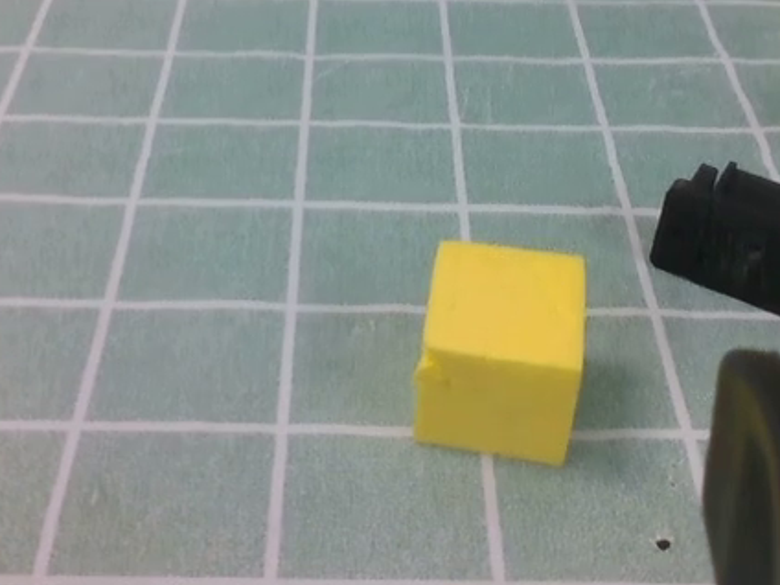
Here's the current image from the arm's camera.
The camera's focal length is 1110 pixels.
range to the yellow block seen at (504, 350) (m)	0.24
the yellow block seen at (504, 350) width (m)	0.03
